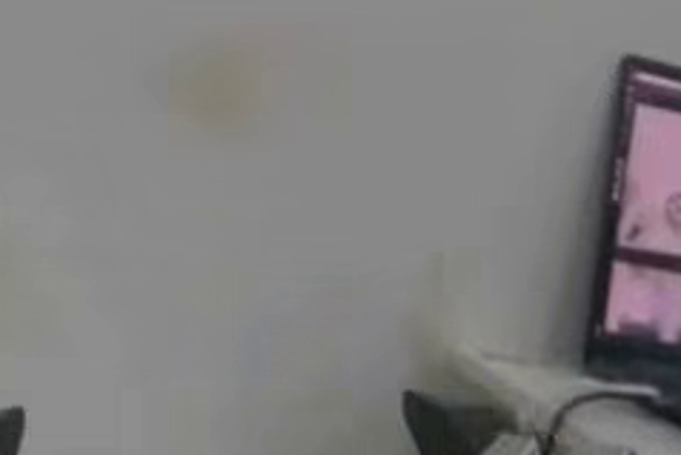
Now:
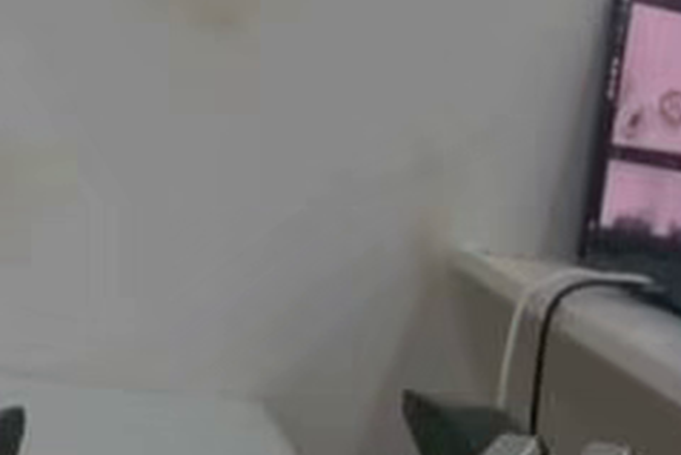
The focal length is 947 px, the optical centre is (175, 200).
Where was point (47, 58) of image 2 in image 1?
[43, 153]
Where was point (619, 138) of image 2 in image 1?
[623, 240]
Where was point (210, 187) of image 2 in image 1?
[206, 285]
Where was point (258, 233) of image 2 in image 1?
[255, 332]
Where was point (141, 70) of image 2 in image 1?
[138, 165]
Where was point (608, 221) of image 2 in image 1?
[613, 325]
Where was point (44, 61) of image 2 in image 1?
[40, 155]
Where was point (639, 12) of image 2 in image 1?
[642, 113]
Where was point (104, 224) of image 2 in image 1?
[97, 321]
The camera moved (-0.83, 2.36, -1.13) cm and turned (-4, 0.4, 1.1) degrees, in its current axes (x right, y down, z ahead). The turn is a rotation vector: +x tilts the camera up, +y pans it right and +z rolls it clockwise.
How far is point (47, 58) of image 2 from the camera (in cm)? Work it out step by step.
In image 1: (43, 153)
Lens distortion: small
With the camera's turn undone = (43, 153) rotated by (4, -0.4, -1.1) degrees = (34, 89)
Disparity in y = 89 - 58 = 31 px
Pixels from centre = 89 - 200 = -111 px
Depth = (focal length * move down - pixels from centre * move ahead) / disparity = (947 * 2.36 - (-111) * (-1.13)) / 31 = (2234.92 - 125.43) / 31 = 2109.49 / 31 = 68.0 cm
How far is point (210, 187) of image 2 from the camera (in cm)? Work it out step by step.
In image 1: (206, 285)
Lens distortion: small
With the camera's turn undone = (206, 285) rotated by (4, -0.4, -1.1) degrees = (200, 218)
Disparity in y = 218 - 187 = 31 px
Pixels from centre = 218 - 200 = 18 px
Depth = (focal length * move down - pixels from centre * move ahead) / disparity = (947 * 2.36 - 18 * (-1.13)) / 31 = (2234.92 - (-20.34)) / 31 = 2255.26 / 31 = 72.8 cm
